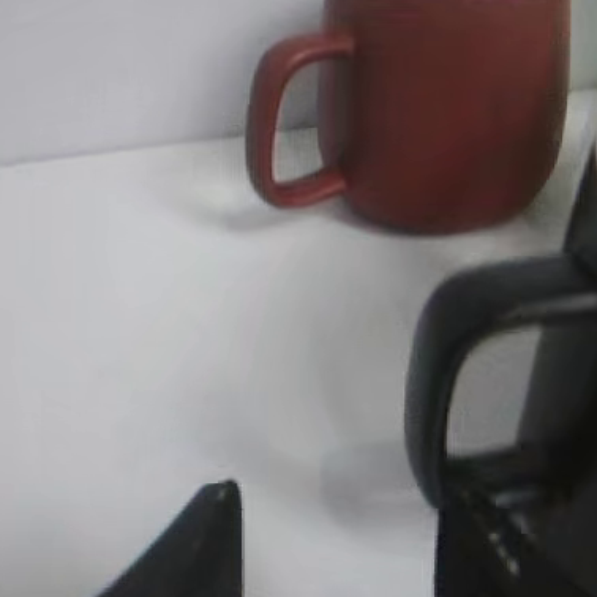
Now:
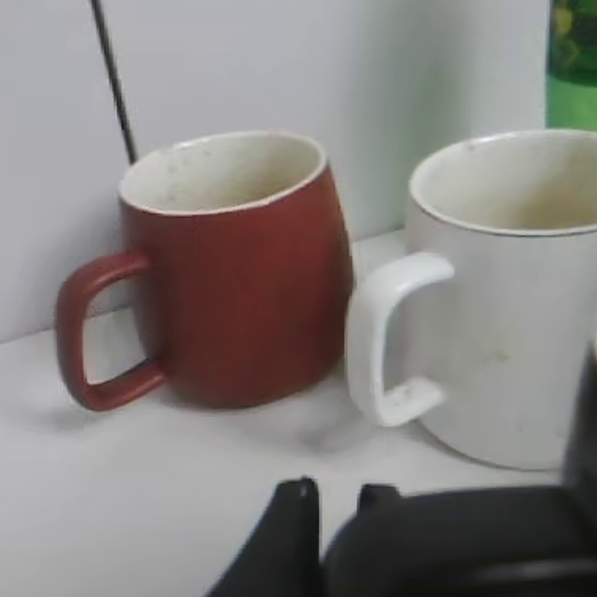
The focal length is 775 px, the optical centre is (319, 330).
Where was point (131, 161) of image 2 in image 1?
out of view
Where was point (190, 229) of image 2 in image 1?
[410, 9]
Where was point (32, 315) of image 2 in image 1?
[207, 119]
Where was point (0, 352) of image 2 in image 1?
[172, 153]
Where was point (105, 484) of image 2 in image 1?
[274, 282]
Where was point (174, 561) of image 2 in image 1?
[345, 361]
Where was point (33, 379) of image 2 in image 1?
[205, 181]
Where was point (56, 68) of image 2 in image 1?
out of view
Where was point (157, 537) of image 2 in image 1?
[327, 337]
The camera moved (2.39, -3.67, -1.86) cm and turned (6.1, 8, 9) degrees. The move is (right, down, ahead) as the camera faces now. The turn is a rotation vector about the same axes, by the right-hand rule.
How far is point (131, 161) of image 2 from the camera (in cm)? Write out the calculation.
In image 1: out of view, so can't triangulate
Estimated depth ≈ 35.2 cm
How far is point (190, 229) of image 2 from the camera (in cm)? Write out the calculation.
In image 1: (410, 9)
Lens distortion: small
With the camera's turn undone = (410, 9) rotated by (-6.1, -8, -9) degrees = (257, 101)
Parallax in y = 101 − 229 = -128 px
Pixels from centre = 101 − 330 = -229 px
Depth = (focal length × move down − pixels from centre × move ahead) / parallax = (775 × (-3.67) − (-229) × (-1.86)) / (-128) = (-2844.25 − 425.94) / (-128) = -3270.19 / (-128) = 25.5 cm
